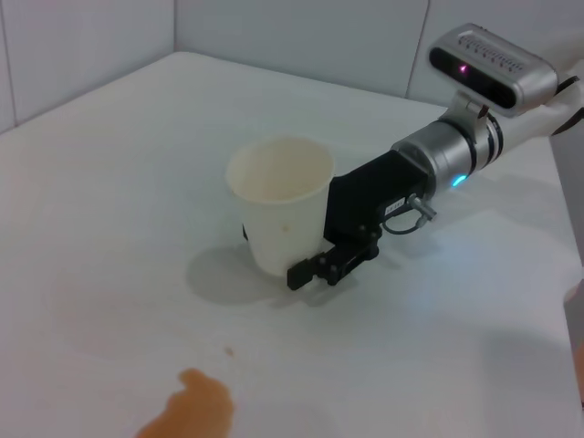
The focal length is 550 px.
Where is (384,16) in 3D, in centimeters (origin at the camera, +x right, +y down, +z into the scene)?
(14.4, -29.9, 81.7)

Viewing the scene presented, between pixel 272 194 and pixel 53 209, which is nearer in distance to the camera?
pixel 272 194

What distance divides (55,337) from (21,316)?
32 millimetres

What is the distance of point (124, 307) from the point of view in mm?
391

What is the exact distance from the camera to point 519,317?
44.1 centimetres

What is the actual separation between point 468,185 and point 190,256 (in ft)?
1.127

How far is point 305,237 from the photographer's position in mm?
393

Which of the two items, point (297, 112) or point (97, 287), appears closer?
point (97, 287)

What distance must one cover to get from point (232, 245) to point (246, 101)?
350 millimetres

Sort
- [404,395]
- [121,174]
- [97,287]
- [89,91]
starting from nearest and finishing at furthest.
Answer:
[404,395]
[97,287]
[121,174]
[89,91]

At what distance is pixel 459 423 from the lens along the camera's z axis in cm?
34.3

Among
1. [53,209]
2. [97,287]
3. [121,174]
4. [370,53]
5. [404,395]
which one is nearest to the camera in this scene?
[404,395]

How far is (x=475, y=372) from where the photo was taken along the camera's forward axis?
383 mm

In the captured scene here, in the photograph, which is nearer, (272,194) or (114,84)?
(272,194)

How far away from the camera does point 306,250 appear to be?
1.322ft

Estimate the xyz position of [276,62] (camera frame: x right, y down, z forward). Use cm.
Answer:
(-1.4, -25.6, 89.7)

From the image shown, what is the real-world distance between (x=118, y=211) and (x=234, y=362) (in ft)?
0.665

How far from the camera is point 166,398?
330mm

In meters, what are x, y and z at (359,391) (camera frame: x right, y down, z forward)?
(0.046, 0.108, 0.354)

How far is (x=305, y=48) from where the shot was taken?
87.2cm

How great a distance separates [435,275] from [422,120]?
0.379 m

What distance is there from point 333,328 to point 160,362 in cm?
12.4

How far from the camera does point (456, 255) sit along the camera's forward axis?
506 mm
